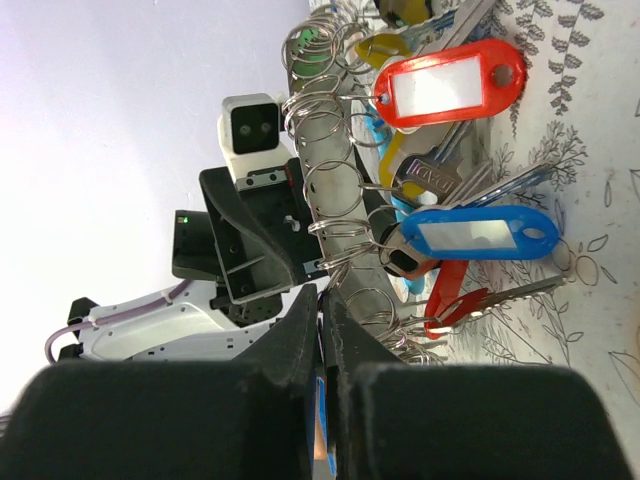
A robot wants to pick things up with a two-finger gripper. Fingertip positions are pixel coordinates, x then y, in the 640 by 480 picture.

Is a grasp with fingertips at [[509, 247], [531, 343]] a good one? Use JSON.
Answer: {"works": true}

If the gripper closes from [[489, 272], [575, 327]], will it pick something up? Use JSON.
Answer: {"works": false, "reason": "slips"}

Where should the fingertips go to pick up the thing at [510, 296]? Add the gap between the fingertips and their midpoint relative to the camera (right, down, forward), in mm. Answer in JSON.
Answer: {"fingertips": [[510, 252], [537, 332]], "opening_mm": 28, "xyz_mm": [67, 16, 130]}

